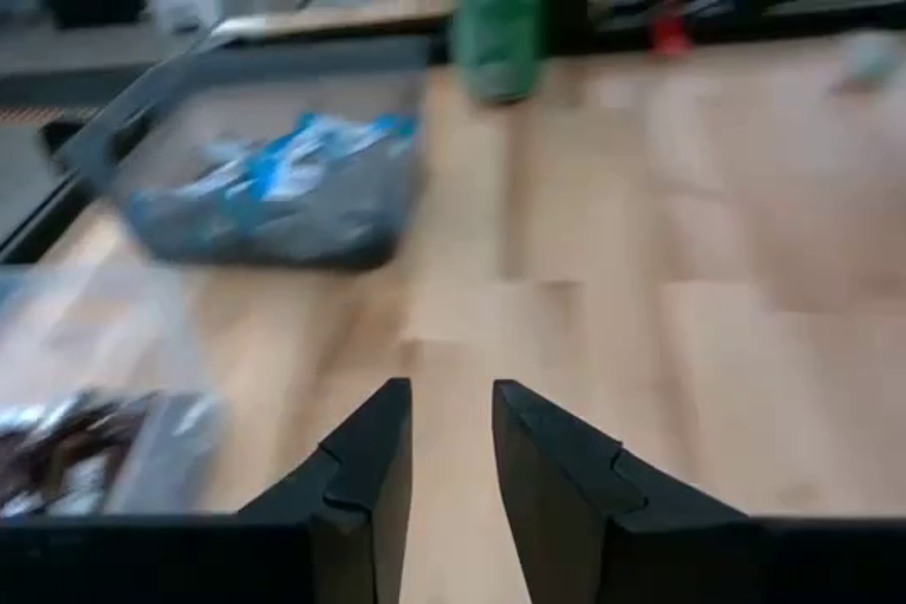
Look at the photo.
The side of the gripper that the dark brown foil-wrapped chocolate bar is on is the left.
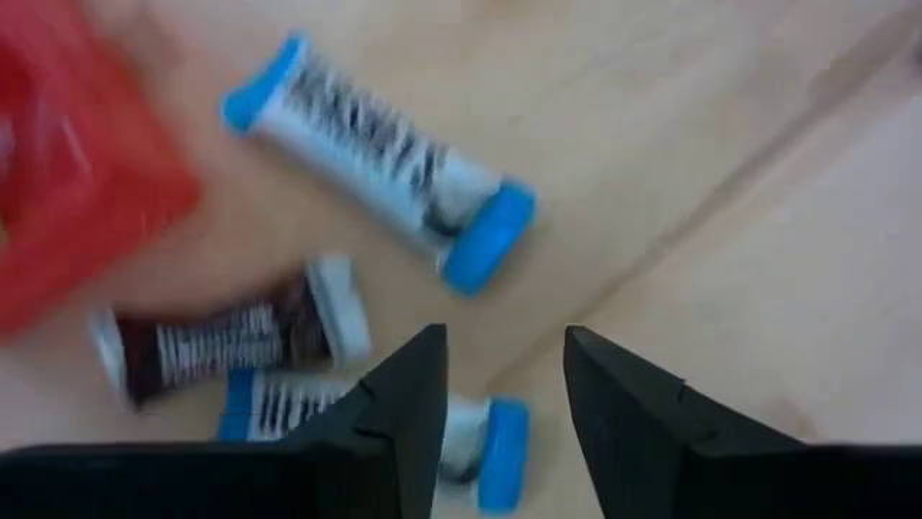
The side of the gripper that the red bin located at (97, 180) is on is the left.
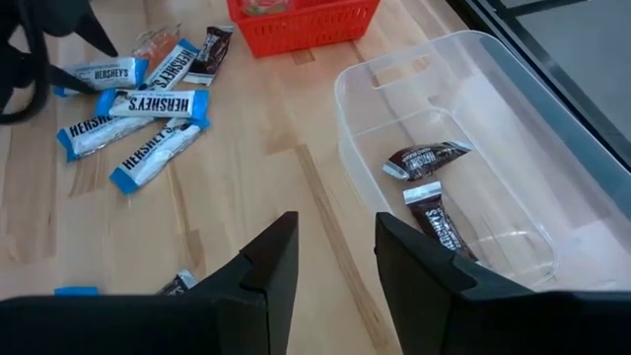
The side of the gripper that the dark wrapper located at (417, 161) is on is the right.
